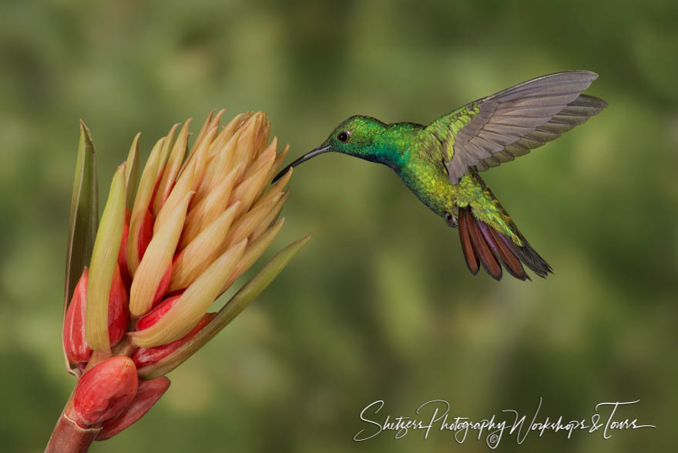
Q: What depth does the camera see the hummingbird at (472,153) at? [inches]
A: 14.7 in or so.
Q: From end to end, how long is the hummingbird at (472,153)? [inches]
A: Looks like 5.1 in.
